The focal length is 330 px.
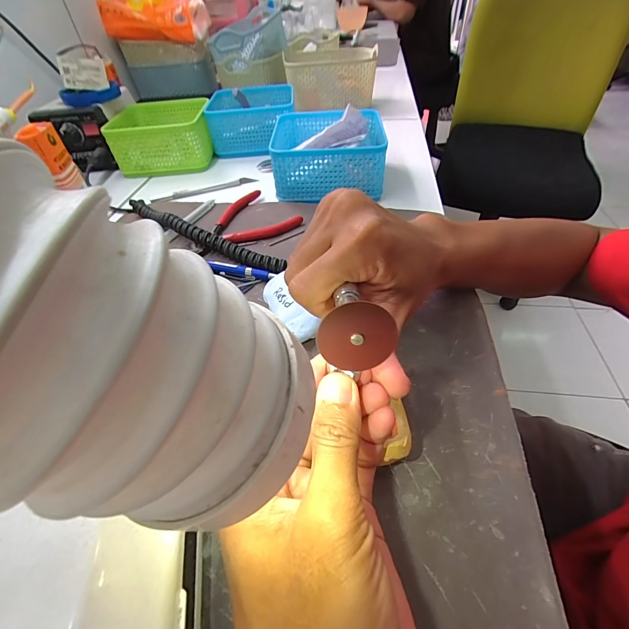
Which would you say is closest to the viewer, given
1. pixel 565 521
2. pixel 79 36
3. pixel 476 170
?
pixel 565 521

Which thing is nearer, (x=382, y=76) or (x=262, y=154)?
(x=262, y=154)

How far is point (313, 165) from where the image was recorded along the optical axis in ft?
1.183

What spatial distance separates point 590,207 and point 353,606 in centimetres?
122.2

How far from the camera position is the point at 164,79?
2.168 ft

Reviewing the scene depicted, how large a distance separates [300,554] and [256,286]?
0.727 ft

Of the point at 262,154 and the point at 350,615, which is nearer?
the point at 350,615

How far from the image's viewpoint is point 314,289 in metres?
0.169

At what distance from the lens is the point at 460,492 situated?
174mm

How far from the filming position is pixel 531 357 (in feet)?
3.520

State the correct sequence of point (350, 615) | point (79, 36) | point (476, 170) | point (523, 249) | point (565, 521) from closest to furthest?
1. point (350, 615)
2. point (523, 249)
3. point (565, 521)
4. point (79, 36)
5. point (476, 170)

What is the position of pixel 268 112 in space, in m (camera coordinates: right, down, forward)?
(-0.065, -0.282, 0.461)

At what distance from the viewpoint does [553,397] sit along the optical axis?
40.68 inches

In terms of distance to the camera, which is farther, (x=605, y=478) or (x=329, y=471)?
(x=605, y=478)

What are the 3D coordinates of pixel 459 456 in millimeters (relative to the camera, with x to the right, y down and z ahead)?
(82, 80, 187)

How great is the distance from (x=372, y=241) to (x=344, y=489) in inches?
4.27

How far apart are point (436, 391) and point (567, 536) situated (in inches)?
11.75

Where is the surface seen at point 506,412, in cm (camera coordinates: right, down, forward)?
(11.8, 6.0, 20.3)

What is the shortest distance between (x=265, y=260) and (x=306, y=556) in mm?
241

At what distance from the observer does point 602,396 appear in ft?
3.299

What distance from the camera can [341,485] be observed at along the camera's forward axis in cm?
11.7

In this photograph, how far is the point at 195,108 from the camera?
51.8cm

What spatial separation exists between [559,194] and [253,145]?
932 millimetres
